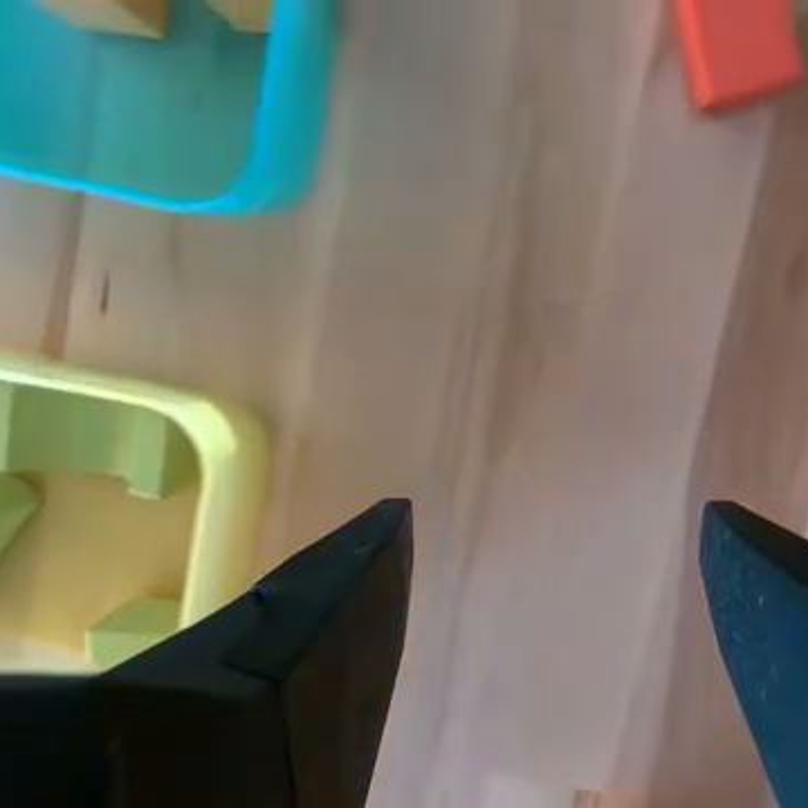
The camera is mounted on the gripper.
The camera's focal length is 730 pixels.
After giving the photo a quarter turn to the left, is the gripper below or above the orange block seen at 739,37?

Below

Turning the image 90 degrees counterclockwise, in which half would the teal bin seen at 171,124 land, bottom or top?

Bottom

